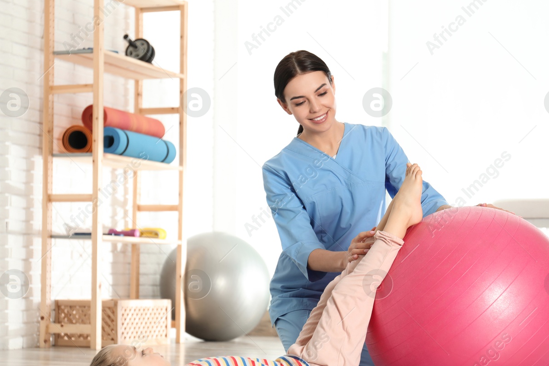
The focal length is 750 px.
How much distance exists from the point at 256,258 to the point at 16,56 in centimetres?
182

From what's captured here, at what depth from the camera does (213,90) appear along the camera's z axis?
221 inches

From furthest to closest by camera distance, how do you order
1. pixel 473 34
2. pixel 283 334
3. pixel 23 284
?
pixel 473 34
pixel 23 284
pixel 283 334

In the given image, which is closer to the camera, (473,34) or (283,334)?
(283,334)

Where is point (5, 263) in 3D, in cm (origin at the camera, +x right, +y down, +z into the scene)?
(-137, 41, 384)

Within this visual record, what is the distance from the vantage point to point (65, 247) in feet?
13.9

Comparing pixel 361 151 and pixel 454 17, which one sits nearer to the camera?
pixel 361 151

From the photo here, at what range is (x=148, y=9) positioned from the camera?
4.87 m

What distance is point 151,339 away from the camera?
437cm

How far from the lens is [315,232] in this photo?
93.1 inches

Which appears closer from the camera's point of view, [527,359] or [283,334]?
[527,359]

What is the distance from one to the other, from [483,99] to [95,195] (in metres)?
2.41

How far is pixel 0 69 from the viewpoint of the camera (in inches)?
153

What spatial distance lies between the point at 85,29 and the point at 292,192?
2.56 m

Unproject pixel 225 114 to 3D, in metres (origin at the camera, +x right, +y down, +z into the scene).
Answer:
(-0.36, -0.50, 5.57)

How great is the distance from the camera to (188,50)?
5302mm

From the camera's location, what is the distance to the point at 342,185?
2325 millimetres

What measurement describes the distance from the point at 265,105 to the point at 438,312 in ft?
12.6

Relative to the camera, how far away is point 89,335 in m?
4.06

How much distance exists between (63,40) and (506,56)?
2.65 meters

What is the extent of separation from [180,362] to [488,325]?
194 centimetres

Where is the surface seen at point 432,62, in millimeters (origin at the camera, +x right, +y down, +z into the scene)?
(1012, -769, 4808)

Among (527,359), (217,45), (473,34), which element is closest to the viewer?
(527,359)
